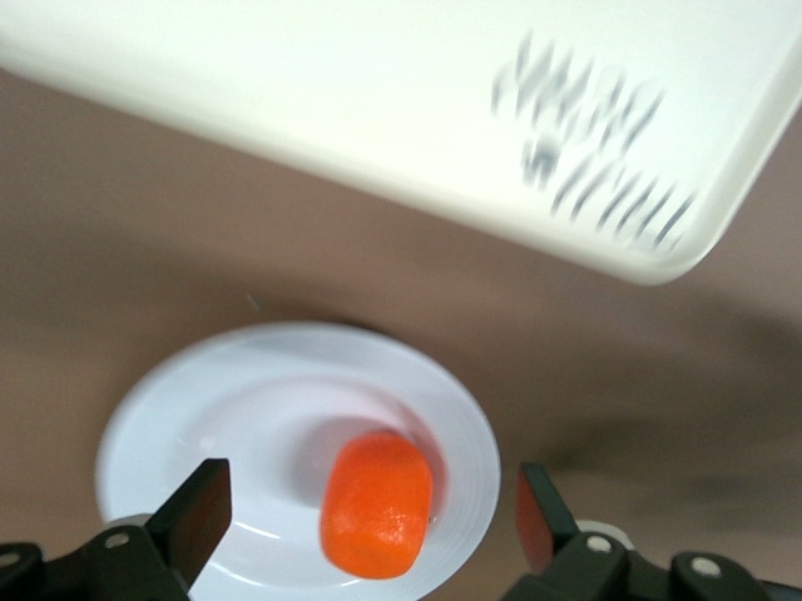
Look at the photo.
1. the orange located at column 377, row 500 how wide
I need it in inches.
Close to 2.1 inches.
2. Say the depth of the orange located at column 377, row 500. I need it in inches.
About 9.4 inches from the camera.
